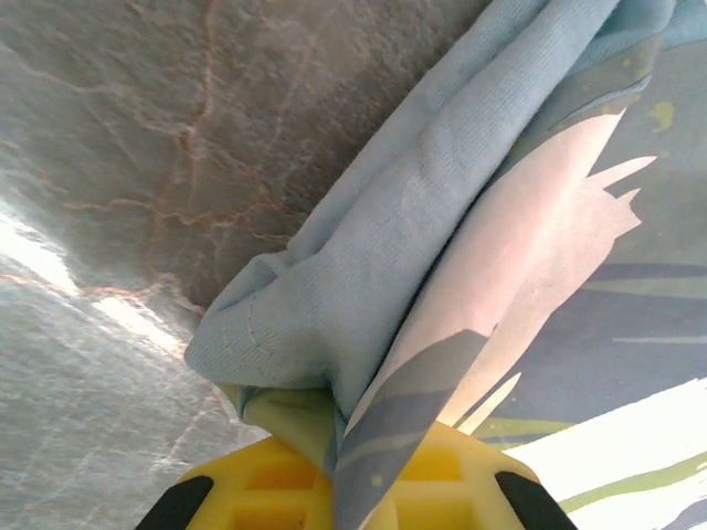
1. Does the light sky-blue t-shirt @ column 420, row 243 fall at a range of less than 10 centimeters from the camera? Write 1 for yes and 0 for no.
1
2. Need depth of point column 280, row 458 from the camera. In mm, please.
66 millimeters
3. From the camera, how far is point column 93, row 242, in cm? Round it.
7 centimeters
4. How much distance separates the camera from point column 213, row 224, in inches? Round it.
3 inches
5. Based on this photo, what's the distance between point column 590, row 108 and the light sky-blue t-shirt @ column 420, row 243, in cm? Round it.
3 centimeters
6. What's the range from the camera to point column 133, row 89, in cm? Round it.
6 centimeters
